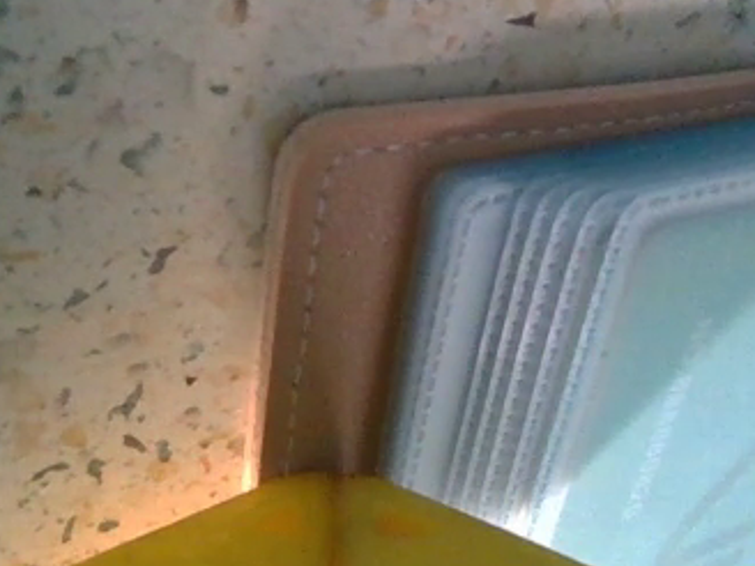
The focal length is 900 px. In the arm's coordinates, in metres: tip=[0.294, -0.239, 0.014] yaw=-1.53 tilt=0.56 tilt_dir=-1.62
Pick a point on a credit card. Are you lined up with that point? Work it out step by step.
Credit card: pixel (712, 357)
Where the gripper would land: (311, 495)
Gap right in the image ≈ 0.039 m
Gap up in the image ≈ 0.015 m
Image right, in the arm's axes = (cos(yaw), sin(yaw)) = (cos(-1.53), sin(-1.53)) = (0.041, -0.999)
Image up, in the arm's axes = (-sin(yaw), cos(yaw)) = (0.999, 0.041)
Move = gap right · image right + gap up · image up = 0.039 · (0.041, -0.999) + 0.015 · (0.999, 0.041) = (0.017, -0.038) m
New position = tip + move = (0.294, -0.239) + (0.017, -0.038) = (0.311, -0.277) m
Length of the move = √(0.017² + (-0.038)²) = 0.042 m
Lined up (within 0.02 m)? 0.042 ≥ 0.02, so no
